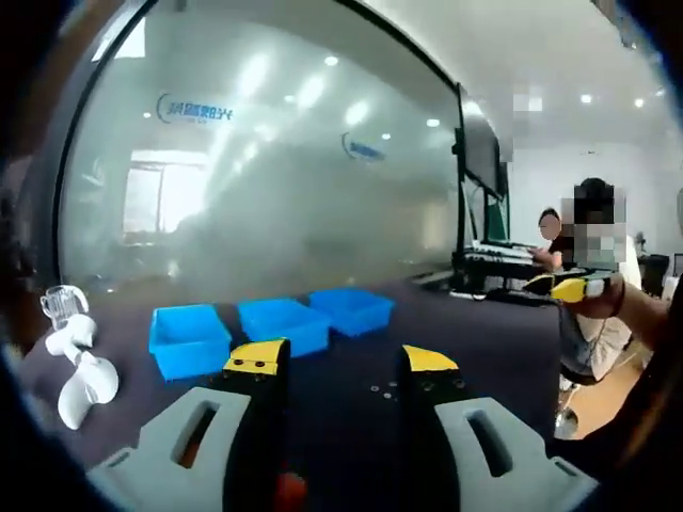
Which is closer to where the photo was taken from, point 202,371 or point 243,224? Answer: I'd say point 202,371.
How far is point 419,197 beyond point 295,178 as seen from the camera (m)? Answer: Looks like 0.464 metres.
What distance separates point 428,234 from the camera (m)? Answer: It's about 1.212 metres away.
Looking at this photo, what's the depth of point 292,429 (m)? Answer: Roughly 0.165 metres.
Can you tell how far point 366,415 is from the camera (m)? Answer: Maybe 0.192 metres.
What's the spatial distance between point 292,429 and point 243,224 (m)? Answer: That's roughly 0.529 metres.
